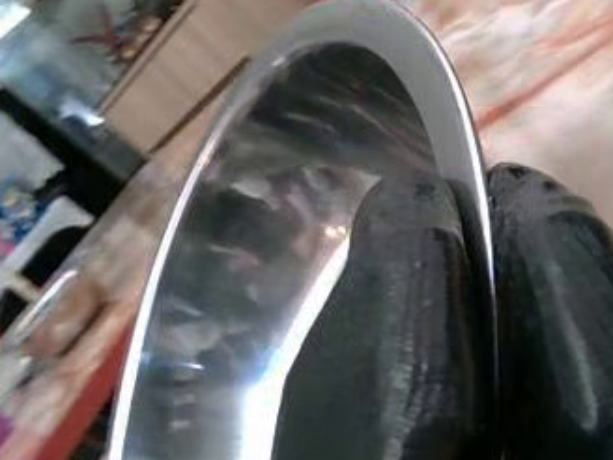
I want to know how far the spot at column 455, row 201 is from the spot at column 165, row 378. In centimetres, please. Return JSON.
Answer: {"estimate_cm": 14.0}
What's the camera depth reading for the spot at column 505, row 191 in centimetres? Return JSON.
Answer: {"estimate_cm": 8.3}
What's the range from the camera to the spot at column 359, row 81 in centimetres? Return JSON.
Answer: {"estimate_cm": 14.3}
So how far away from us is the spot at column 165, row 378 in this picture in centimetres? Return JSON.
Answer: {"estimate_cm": 20.7}
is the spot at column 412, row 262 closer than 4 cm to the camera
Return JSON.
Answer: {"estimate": false}
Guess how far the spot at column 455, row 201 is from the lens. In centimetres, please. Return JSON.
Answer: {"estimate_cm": 8.5}
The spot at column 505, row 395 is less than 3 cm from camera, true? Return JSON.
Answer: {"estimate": false}
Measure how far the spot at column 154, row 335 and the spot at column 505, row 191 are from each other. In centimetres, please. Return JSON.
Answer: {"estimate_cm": 14.2}
